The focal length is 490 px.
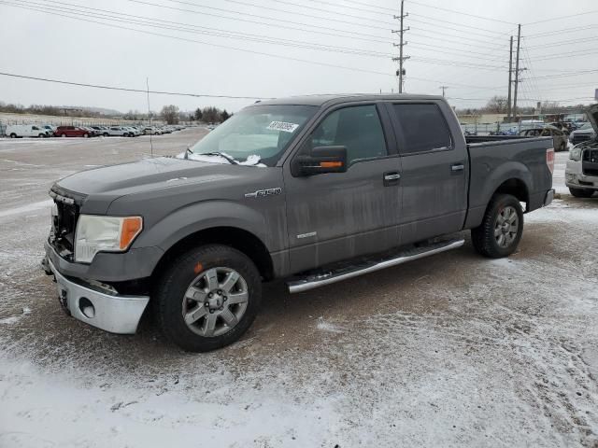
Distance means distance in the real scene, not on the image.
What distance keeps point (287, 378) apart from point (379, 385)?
0.60m

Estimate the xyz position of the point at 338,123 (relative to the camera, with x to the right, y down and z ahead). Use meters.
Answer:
(0.35, -0.87, 4.27)

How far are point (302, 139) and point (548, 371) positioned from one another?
7.96 feet

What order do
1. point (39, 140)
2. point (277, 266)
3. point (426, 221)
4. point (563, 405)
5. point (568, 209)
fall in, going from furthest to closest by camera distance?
point (39, 140), point (568, 209), point (426, 221), point (277, 266), point (563, 405)

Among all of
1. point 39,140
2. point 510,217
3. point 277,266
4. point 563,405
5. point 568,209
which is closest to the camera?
point 563,405

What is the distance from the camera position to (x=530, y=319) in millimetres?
4086

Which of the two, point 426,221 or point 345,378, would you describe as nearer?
point 345,378

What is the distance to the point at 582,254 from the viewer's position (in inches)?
236

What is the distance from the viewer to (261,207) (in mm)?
3678

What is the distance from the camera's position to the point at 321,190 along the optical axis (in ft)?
13.0

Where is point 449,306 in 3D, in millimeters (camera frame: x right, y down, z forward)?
(1352, 741, 4398)

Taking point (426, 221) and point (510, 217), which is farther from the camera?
point (510, 217)

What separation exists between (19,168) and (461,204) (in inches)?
770

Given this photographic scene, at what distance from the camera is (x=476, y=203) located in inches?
207

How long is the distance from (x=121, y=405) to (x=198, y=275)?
94 cm

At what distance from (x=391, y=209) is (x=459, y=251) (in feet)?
7.12

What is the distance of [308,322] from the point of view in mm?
4117

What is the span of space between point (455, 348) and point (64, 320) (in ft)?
10.5

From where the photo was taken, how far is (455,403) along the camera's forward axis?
2912 mm

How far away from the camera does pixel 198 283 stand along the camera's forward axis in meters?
3.45

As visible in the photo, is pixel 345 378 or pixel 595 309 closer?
pixel 345 378

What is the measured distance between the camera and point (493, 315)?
4.20 metres

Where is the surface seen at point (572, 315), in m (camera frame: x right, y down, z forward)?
(2.32, 0.77, 4.16)
